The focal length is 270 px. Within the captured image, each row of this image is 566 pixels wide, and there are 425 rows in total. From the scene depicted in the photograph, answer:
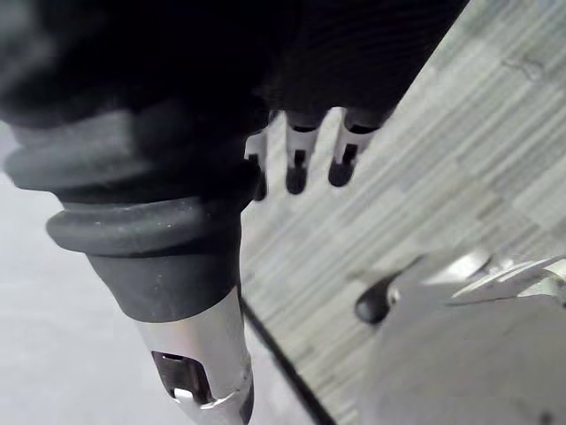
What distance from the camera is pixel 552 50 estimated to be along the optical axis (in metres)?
0.492

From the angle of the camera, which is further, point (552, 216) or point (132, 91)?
point (552, 216)

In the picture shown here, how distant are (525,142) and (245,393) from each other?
654mm

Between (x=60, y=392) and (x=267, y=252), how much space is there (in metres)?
0.471

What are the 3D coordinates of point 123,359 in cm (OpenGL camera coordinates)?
(-21.6, -19.4, -38.4)

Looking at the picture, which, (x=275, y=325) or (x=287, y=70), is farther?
(x=275, y=325)

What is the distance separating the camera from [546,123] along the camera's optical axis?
1.592ft

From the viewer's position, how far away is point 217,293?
0.240 ft

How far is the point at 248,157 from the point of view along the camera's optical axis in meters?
0.146

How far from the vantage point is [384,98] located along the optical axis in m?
0.092

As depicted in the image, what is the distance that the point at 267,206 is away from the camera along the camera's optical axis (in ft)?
2.350

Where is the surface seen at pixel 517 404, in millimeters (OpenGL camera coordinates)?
(147, -110, -160)

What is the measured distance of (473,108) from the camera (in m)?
0.539

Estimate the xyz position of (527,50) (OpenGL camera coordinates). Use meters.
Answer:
(0.488, 0.336, -0.510)

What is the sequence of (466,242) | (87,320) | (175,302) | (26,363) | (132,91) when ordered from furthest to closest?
(466,242) → (87,320) → (26,363) → (175,302) → (132,91)

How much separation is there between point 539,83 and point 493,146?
5.50 inches

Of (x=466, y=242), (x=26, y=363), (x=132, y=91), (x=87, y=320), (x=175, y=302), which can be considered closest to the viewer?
(x=132, y=91)

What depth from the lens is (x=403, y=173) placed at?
0.580 meters

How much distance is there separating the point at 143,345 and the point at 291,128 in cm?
42.5

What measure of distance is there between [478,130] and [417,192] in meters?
0.160

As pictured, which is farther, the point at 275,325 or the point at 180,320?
the point at 275,325

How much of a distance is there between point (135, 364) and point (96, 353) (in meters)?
0.055

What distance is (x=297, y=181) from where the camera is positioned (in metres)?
0.195
